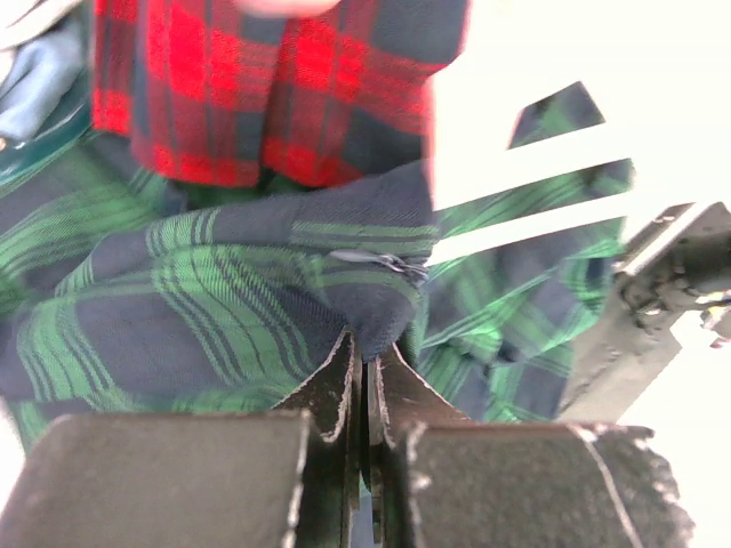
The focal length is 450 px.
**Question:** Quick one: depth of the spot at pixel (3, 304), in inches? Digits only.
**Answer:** 10.6

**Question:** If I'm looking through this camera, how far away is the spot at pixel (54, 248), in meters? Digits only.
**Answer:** 0.278

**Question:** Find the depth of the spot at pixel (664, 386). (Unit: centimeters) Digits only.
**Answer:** 48.1

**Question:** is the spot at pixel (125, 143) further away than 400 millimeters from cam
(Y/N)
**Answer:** N.

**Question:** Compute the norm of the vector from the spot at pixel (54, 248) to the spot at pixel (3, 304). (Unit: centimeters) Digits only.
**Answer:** 4.3

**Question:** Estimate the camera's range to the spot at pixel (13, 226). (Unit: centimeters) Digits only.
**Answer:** 28.0

